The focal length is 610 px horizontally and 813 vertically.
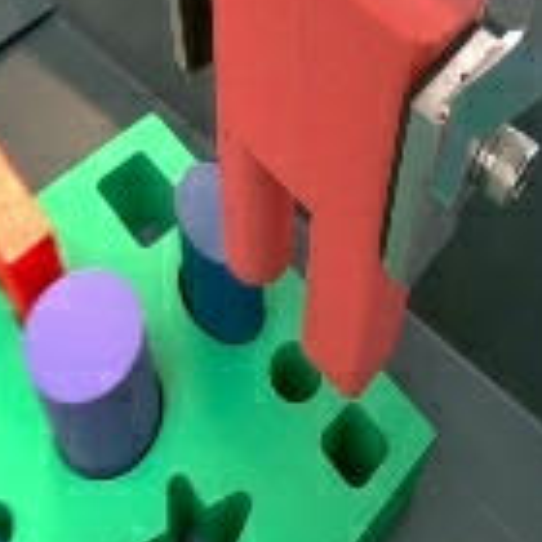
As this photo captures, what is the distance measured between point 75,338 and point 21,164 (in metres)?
0.22

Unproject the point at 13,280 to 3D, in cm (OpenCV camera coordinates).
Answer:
(-11.6, 0.3, 27.3)

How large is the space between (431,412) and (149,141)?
0.685 feet

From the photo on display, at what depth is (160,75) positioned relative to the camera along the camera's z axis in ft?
1.48

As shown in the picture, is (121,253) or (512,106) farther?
(121,253)

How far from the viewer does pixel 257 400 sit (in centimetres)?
29.4

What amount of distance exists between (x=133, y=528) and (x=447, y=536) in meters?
0.16

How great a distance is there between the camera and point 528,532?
315 mm

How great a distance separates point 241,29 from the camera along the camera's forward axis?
0.14 metres

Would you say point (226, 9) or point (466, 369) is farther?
point (466, 369)

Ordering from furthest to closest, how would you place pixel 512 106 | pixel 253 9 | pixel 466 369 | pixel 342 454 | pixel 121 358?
1. pixel 466 369
2. pixel 342 454
3. pixel 121 358
4. pixel 253 9
5. pixel 512 106

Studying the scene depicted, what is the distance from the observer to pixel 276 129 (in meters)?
0.15

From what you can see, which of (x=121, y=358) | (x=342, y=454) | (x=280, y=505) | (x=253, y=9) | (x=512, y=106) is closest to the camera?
(x=512, y=106)

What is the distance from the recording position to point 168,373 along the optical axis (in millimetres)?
300

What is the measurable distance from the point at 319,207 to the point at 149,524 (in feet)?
0.54

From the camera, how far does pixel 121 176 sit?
37.0cm

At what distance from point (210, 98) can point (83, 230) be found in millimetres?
130

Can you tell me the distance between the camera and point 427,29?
10.3cm

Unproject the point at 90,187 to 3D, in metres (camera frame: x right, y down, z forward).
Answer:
(-0.106, -0.037, 0.355)

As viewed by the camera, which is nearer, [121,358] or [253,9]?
[253,9]

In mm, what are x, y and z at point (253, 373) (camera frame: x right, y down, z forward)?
(-9, 38, 300)

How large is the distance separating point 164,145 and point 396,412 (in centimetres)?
18.7

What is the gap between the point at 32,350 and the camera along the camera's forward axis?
0.25 meters
